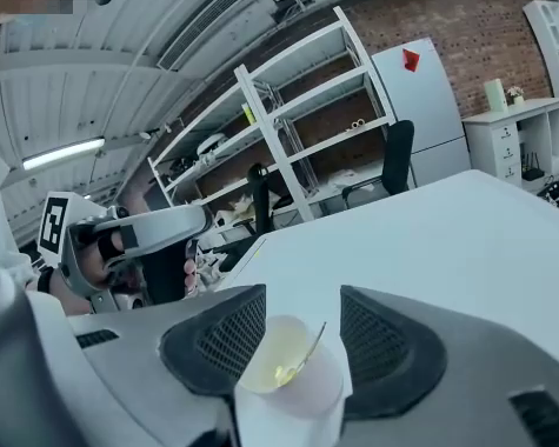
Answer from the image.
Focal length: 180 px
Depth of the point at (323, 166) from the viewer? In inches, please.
Around 80.4in
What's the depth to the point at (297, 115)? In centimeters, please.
Around 180.1cm
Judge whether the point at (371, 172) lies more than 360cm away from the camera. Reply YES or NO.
NO
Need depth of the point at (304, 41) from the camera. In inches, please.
Around 38.1in
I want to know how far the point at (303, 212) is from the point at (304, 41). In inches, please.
Around 59.8in
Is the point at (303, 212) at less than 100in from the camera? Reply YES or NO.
YES
